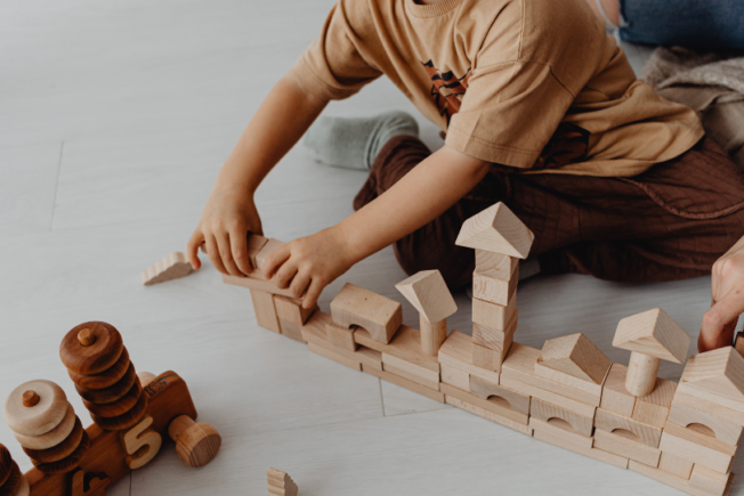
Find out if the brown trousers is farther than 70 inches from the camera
no
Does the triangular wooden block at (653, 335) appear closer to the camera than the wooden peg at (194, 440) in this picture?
yes
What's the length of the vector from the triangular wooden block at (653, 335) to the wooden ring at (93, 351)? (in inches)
17.7 inches
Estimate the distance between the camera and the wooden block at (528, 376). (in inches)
36.9 inches
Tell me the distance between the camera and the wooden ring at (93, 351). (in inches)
33.3 inches
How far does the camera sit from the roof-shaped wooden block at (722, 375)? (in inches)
32.2 inches
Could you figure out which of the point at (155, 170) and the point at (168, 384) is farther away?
the point at (155, 170)
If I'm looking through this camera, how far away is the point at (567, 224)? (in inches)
43.5 inches
